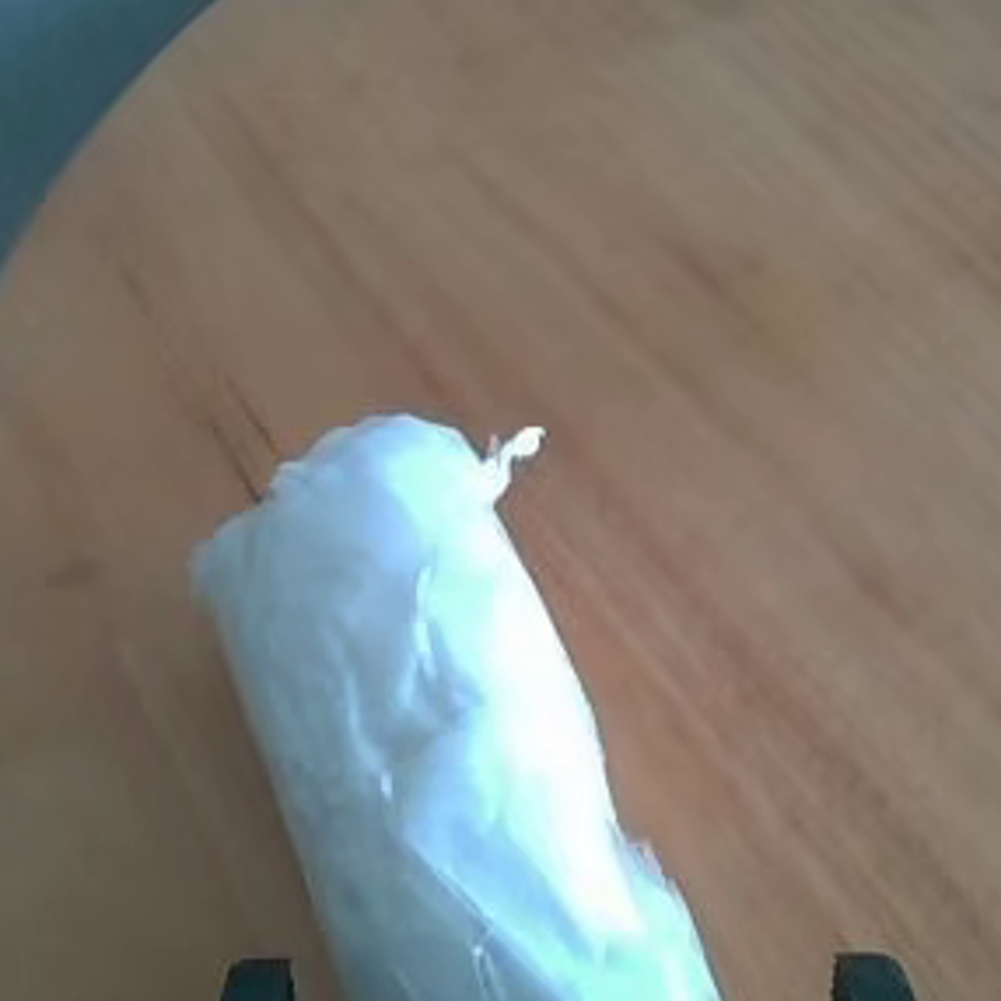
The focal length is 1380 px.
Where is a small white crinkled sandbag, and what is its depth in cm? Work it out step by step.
Location: (467, 824)
Opposite edges: (324, 921), (621, 826)
Apparent span = √((621 − 324)² + (921 − 826)²) = 312 px
True span ≈ 3.9 cm
Distance from the camera = focal length × true span / apparent span = 1380 × 3.9 / 312 = 17.2 cm
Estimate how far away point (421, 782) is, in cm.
16.8
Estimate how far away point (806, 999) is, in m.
0.20
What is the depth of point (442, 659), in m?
0.18
